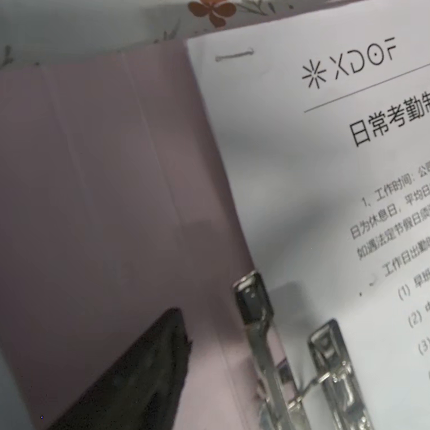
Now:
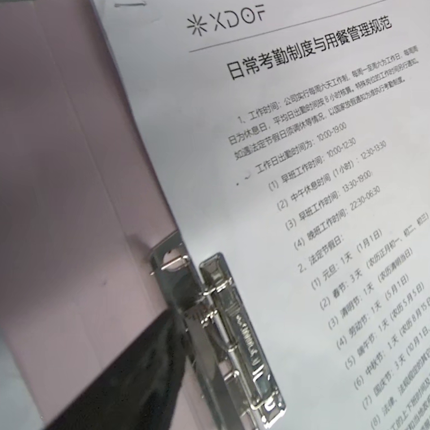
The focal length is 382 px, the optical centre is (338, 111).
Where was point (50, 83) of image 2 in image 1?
[156, 156]
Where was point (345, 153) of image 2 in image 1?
out of view
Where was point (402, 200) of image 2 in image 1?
out of view
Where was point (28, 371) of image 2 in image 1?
out of view
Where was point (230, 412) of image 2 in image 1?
out of view
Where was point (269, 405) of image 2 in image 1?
out of view
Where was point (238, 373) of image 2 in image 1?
out of view
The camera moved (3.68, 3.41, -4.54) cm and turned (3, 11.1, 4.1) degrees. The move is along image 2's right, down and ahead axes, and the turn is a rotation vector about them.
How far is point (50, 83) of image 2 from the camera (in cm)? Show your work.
Same point in image 1: (156, 156)
Lens distortion: small
Without the rotation = (156, 156) rotated by (-3, -11.1, -4.1) degrees = (57, 201)
Parallax in y = 201 - 83 = 118 px
Pixels from centre = 201 - 111 = 90 px
Depth = (focal length * move down - pixels from centre * move ahead) / parallax = (382 * 3.41 - 90 * (-4.54)) / 118 = (1302.62 - (-408.6)) / 118 = 1711.22 / 118 = 14.5 cm
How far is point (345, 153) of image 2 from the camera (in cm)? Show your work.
Same point in image 1: out of view, so can't triangulate
Depth by eye: about 21.5 cm
